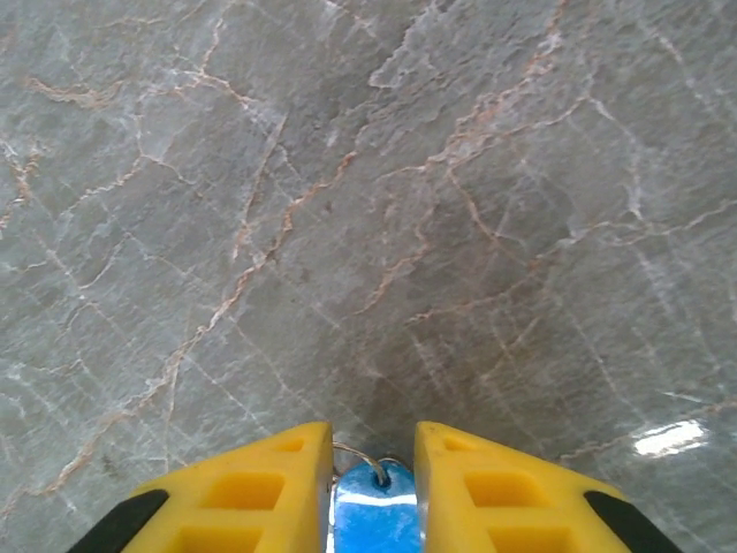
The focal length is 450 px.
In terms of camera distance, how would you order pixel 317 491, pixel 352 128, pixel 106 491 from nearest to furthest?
1. pixel 317 491
2. pixel 352 128
3. pixel 106 491

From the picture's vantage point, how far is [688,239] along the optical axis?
3.29 inches

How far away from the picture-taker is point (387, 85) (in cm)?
9.5

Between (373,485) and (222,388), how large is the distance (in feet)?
0.143

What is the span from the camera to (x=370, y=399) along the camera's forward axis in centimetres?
10.3

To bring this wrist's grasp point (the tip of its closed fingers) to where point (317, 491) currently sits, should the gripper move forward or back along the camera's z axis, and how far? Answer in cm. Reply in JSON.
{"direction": "back", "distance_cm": 2.1}

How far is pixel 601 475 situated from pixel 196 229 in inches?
4.16

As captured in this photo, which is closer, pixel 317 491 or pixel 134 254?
pixel 317 491

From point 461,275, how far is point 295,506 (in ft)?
0.179

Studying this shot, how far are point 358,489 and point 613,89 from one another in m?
0.098

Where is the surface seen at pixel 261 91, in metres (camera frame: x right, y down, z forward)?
(-0.025, -0.041, 0.102)

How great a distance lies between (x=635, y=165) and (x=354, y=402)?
3.00 inches

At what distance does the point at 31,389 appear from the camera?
12.9 centimetres

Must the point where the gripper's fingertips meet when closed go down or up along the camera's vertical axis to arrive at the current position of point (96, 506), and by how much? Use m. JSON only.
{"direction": "down", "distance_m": 0.031}

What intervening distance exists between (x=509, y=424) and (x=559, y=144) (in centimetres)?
5.8

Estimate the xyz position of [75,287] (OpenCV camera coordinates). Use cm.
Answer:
(-8.1, 0.4, 12.1)

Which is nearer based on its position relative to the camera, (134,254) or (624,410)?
(624,410)

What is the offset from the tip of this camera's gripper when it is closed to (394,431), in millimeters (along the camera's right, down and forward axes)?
(4, 1, 8)

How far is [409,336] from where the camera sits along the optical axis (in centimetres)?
9.9

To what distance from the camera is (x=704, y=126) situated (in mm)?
81

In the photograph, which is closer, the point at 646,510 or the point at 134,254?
the point at 646,510

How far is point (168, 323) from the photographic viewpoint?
11.5 cm

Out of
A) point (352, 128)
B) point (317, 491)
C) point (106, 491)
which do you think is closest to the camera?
point (317, 491)

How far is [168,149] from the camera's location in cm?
11.0

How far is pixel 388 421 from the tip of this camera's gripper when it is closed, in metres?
0.009

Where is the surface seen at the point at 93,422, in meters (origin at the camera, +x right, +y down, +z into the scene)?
(-0.078, 0.042, 0.124)

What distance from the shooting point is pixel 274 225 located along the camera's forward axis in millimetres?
105
